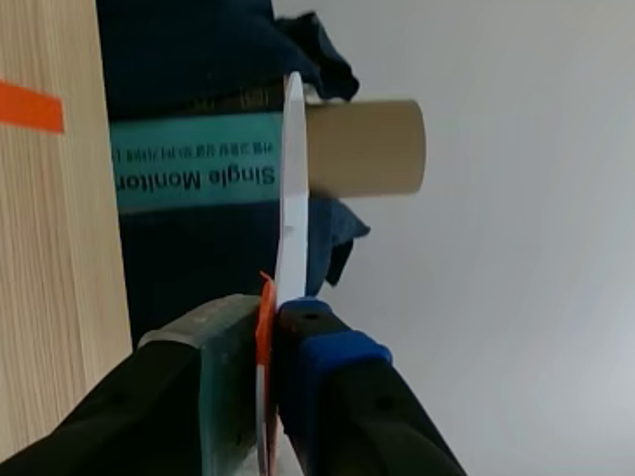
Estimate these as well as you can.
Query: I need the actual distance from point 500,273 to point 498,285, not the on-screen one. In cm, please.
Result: Approx. 3.9 centimeters.
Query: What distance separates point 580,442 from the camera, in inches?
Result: Approx. 73.0 inches.
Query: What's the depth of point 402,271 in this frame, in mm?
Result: Approx. 1327 millimeters.
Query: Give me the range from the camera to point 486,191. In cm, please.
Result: Approx. 115.8 centimeters.
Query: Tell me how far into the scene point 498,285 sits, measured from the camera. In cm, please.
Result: Approx. 134.9 centimeters.
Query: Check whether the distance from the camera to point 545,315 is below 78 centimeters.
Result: No.
